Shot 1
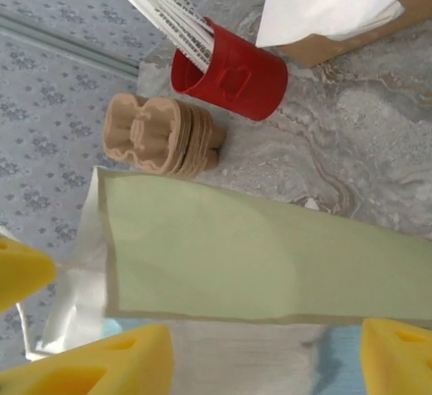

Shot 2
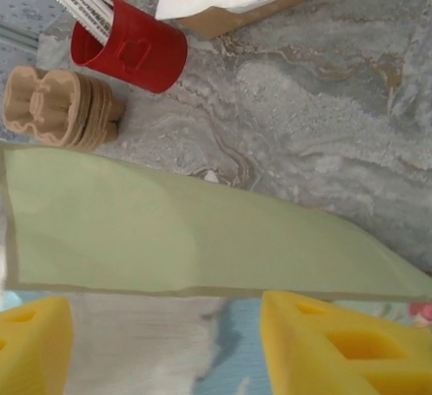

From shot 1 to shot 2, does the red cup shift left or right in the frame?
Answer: Left
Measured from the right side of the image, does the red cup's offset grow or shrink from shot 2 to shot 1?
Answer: Shrink
